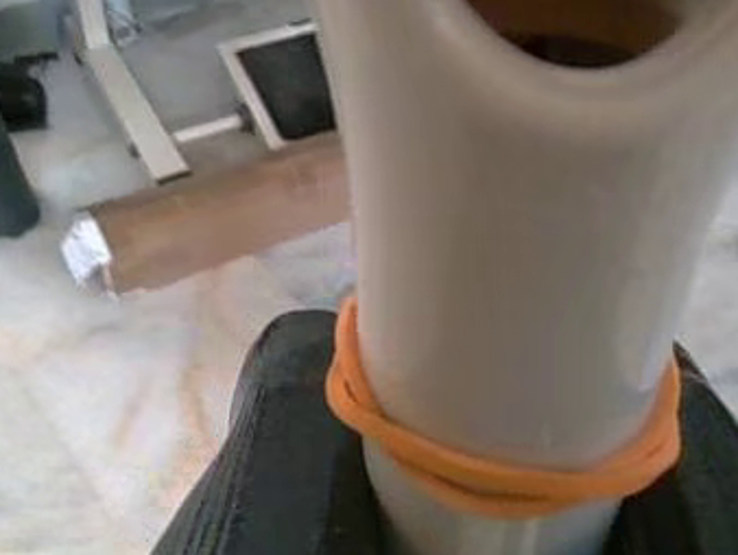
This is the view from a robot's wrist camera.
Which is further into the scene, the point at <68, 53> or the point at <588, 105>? The point at <68, 53> is farther.
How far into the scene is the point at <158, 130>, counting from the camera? The depth is 117 cm.
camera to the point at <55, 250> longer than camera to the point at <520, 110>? Yep.
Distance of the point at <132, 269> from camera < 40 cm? Nope.
